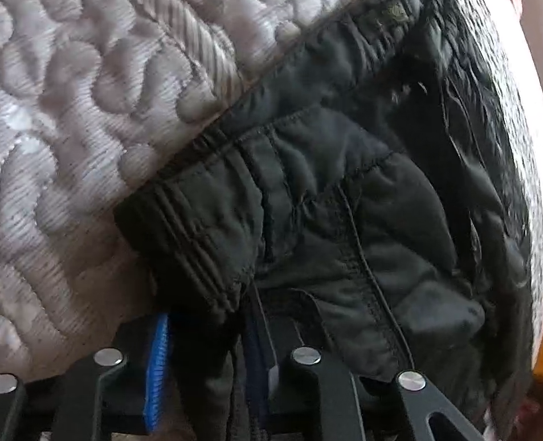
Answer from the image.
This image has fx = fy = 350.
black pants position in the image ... (348, 211)
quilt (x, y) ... (6, 69)
